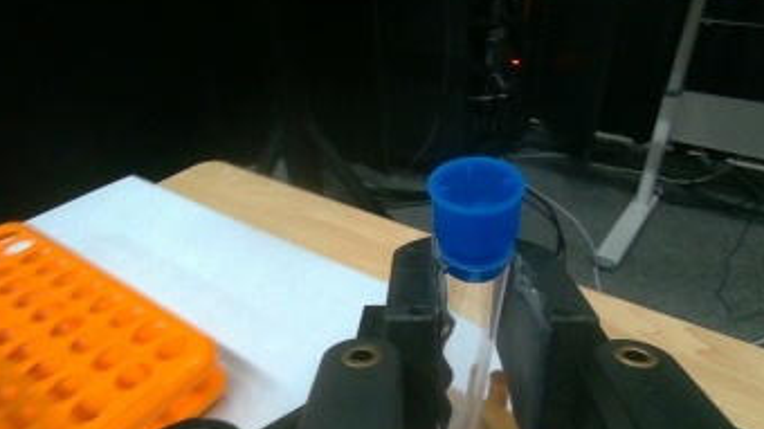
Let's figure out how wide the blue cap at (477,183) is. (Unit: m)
0.012 m
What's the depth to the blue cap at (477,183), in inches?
2.9 in
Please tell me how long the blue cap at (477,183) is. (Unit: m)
0.019 m
